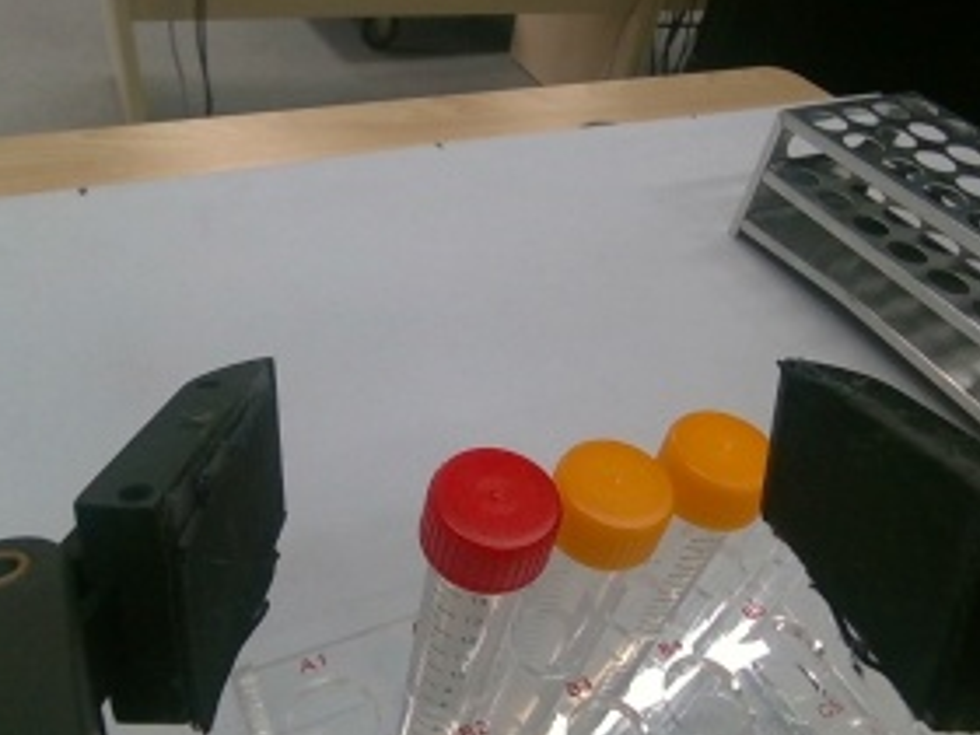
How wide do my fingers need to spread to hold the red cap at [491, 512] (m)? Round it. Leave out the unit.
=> 0.02
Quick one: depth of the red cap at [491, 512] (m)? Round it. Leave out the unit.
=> 0.11
